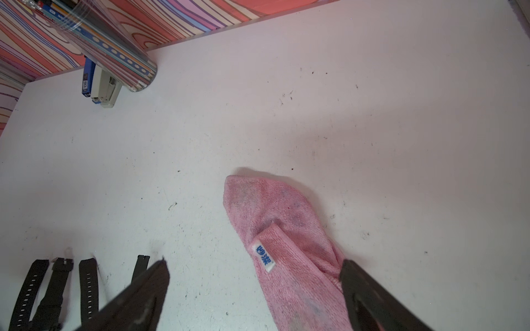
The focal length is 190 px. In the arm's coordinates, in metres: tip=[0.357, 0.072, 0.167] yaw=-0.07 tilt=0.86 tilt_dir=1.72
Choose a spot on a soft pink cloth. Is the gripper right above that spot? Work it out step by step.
Soft pink cloth: pixel (286, 229)
Going straight down, the gripper lands at: (285, 255)
Offset right in the image ≈ 0.002 m
Offset up in the image ≈ 0.029 m
Image right, in the arm's axes = (cos(yaw), sin(yaw)) = (cos(-0.07), sin(-0.07)) = (0.998, -0.070)
Image up, in the arm's axes = (-sin(yaw), cos(yaw)) = (0.070, 0.998)
Move = offset right × image right + offset up × image up = 0.002 × (0.998, -0.070) + 0.029 × (0.070, 0.998) = (0.004, 0.029) m
New position = tip + move = (0.357, 0.072) + (0.004, 0.029) = (0.361, 0.101) m
Distance to move = √(0.004² + 0.029²) = 0.029 m
Lined up (within 0.02 m)? 0.029 ≥ 0.02, so no
